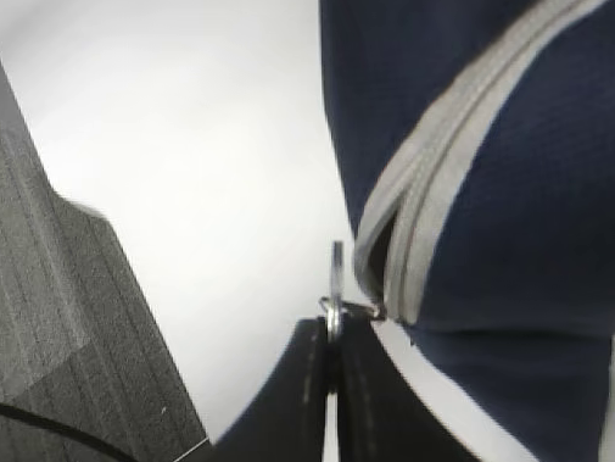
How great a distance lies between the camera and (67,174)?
1.348ft

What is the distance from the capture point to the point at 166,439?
1.13m

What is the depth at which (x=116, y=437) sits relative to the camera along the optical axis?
3.814 ft

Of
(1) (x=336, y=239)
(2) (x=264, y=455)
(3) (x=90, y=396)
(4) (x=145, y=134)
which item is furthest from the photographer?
(3) (x=90, y=396)

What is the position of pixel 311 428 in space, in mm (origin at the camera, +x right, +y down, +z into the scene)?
(1, 26, 79)

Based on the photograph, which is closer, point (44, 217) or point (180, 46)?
point (180, 46)

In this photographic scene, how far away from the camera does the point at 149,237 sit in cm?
36.4

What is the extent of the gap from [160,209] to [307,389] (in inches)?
11.75

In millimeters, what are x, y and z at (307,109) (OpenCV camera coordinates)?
(0, -75, 368)

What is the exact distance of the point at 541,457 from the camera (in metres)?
0.23

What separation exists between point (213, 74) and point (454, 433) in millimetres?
279

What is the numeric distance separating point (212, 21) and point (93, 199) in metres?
0.15

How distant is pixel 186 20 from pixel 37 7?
0.16 metres

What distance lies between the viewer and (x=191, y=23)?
0.44 metres

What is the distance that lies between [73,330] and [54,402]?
0.15 meters

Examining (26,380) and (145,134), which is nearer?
(145,134)

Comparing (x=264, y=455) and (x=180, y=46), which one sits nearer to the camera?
(x=264, y=455)

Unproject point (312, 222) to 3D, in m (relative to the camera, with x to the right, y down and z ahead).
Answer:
(0.003, -0.005, 0.328)

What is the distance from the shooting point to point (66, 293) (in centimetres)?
137.0

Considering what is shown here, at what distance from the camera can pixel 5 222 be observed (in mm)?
1545

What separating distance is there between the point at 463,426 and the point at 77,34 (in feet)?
1.36

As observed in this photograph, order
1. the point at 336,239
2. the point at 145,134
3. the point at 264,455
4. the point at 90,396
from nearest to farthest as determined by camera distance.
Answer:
1. the point at 264,455
2. the point at 336,239
3. the point at 145,134
4. the point at 90,396

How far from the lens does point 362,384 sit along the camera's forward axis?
9.0 centimetres
